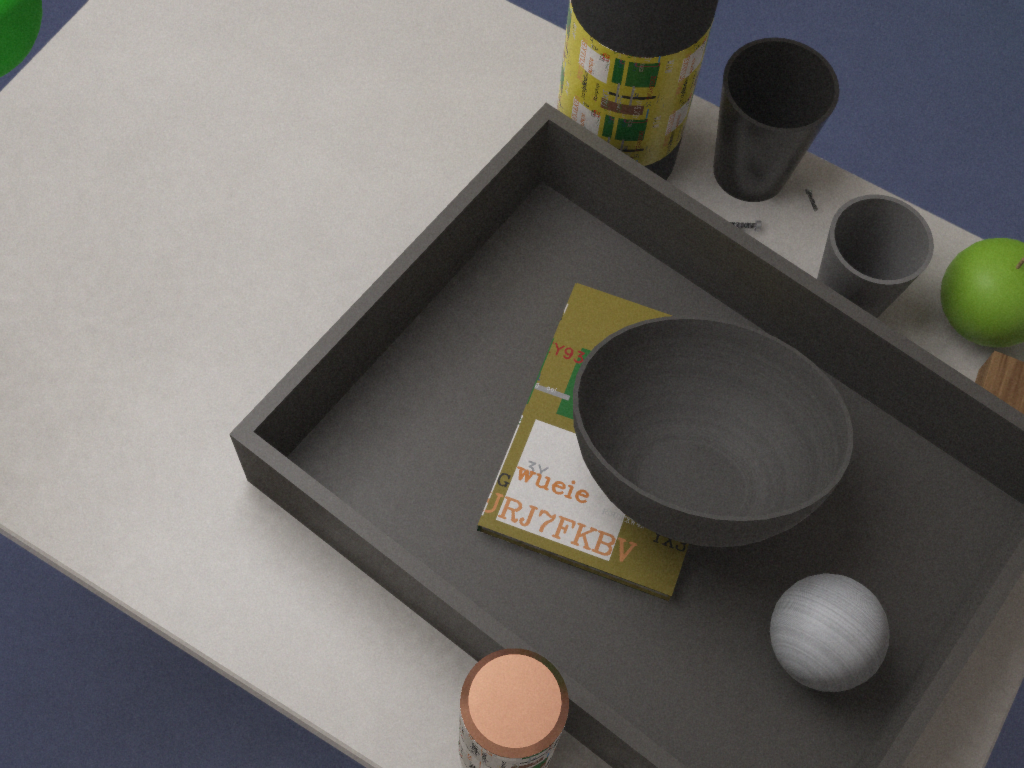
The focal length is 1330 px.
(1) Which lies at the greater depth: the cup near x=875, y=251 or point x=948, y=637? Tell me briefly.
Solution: Probably the cup near x=875, y=251.
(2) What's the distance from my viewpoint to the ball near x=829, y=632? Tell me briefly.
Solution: About 73.0 cm from the camera.
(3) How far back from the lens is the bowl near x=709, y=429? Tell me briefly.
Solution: 83.2 cm or so.
